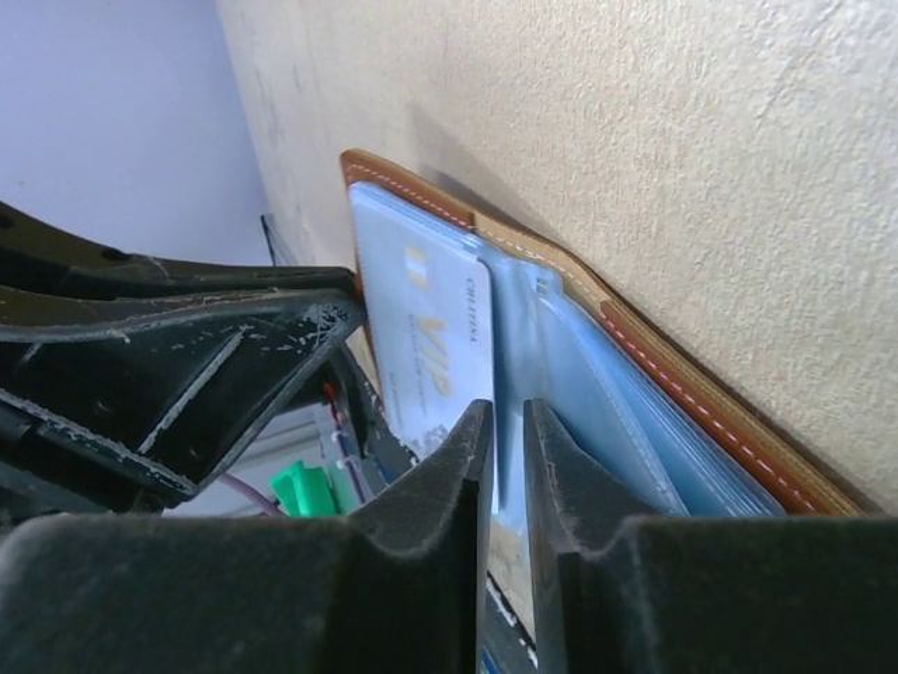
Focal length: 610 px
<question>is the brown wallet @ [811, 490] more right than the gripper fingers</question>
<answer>yes</answer>
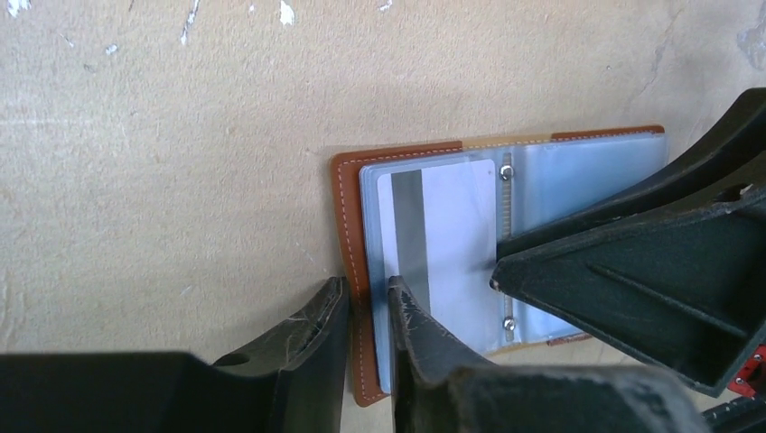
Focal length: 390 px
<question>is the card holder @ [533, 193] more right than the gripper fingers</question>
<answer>yes</answer>
